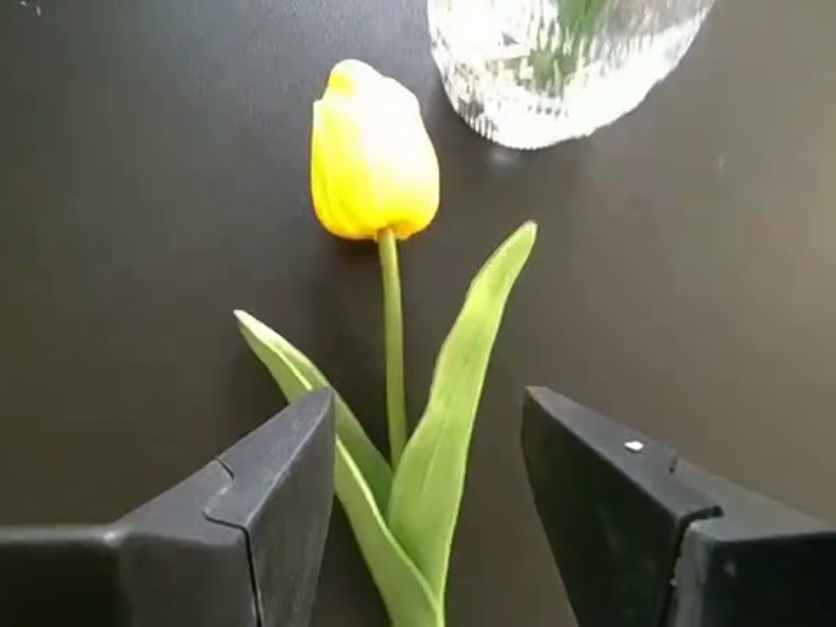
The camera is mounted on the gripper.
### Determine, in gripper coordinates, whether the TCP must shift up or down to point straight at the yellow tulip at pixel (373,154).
up

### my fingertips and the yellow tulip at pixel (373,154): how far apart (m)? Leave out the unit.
0.076

